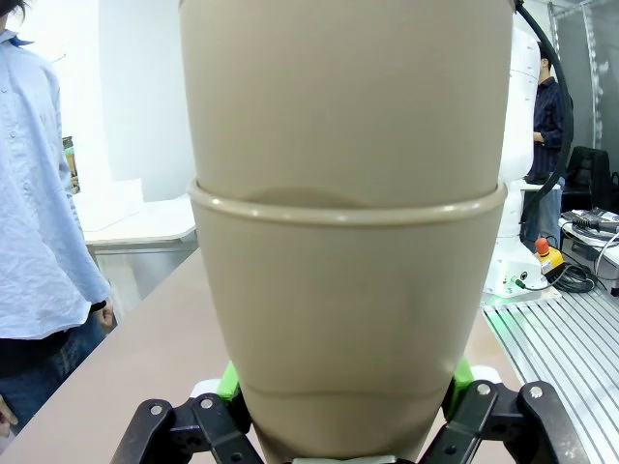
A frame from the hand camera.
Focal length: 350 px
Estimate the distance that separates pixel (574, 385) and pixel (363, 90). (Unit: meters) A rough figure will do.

0.67 m

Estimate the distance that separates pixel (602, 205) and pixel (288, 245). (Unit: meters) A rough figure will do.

3.41 m

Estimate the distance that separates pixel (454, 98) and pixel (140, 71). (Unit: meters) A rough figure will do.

2.55 m

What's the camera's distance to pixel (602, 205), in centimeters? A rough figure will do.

229 cm

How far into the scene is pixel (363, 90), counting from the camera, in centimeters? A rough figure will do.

5 cm

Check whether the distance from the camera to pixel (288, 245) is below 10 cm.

yes

